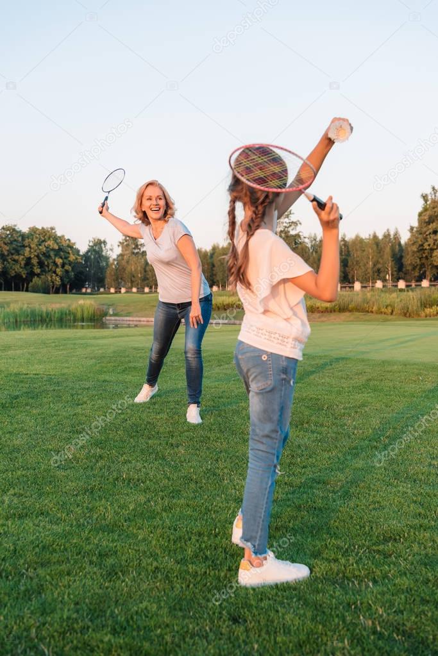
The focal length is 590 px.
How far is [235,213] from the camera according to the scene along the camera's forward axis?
2.98 metres

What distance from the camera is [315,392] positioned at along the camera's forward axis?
7.80m

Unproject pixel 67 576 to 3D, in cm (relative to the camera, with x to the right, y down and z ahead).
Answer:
(-74, 121, 286)

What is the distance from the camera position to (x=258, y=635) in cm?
239

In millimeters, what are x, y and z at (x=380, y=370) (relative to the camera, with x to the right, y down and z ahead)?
(2620, 686, 9555)

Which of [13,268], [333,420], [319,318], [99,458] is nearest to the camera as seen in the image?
[99,458]

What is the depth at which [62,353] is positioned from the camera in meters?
11.9

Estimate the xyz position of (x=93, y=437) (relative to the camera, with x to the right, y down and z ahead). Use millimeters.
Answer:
(-1197, 1043, 5641)

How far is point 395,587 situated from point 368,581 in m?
0.13

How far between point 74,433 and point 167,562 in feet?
9.67

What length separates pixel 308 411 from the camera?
6730 mm

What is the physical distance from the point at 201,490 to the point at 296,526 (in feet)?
2.79

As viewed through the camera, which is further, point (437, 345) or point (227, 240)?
point (437, 345)

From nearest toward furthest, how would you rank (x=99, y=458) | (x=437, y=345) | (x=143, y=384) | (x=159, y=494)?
(x=159, y=494), (x=99, y=458), (x=143, y=384), (x=437, y=345)

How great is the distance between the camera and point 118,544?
3229 millimetres

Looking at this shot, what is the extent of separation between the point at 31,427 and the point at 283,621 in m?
4.11

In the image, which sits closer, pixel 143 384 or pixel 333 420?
pixel 333 420

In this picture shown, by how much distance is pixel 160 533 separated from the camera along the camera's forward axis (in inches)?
134

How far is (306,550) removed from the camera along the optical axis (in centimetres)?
321

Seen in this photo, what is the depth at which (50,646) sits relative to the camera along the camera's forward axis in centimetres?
229

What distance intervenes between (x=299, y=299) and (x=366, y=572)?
1401 millimetres

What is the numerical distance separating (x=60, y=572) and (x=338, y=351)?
32.3ft

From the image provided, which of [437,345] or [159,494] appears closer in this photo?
[159,494]
